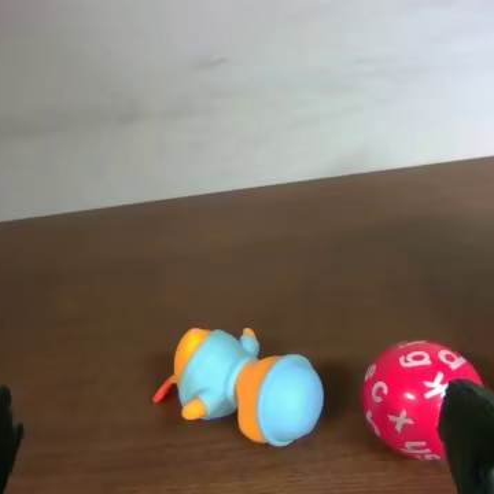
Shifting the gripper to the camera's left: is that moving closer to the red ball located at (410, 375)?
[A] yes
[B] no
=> [B] no
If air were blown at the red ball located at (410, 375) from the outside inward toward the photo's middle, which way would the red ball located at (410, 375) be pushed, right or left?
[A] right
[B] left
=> [B] left
